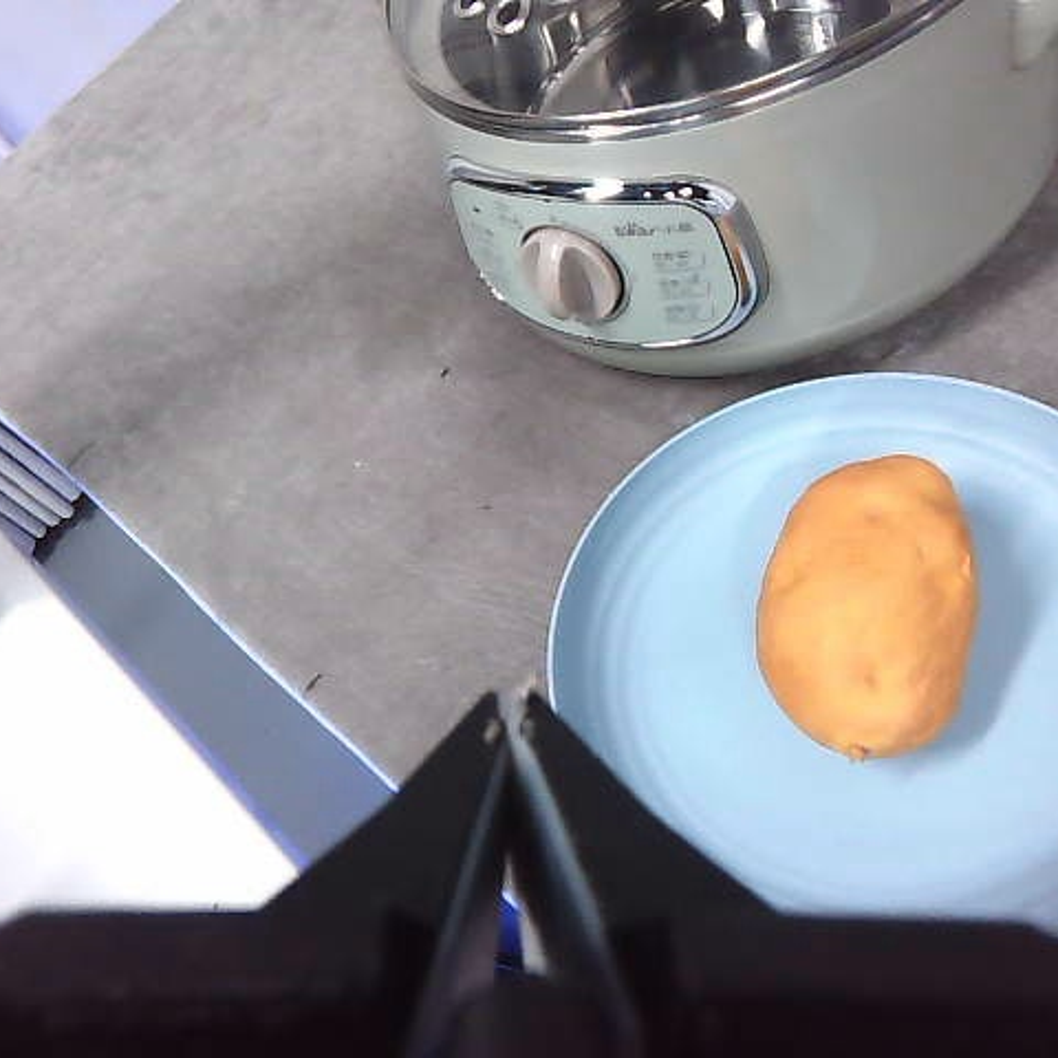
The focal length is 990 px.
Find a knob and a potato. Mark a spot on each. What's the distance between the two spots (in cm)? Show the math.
Knob: at (574, 276), depth: about 34.5 cm
Potato: at (869, 605), depth: about 27.8 cm
Gap across the image: about 13.4 cm
Depth gap = 34.5 - 27.8 = 6.7 cm
Distance = sqrt(gap across the image^2 + depth gap^2) = sqrt(13.4^2 + 6.7^2) = 15.0 cm
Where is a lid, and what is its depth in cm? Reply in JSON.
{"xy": [605, 78], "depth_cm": 41.7}
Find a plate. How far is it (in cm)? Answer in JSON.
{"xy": [1050, 803], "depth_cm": 28.8}
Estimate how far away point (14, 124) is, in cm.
134.3
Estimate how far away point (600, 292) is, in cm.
34.7
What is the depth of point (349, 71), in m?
0.639
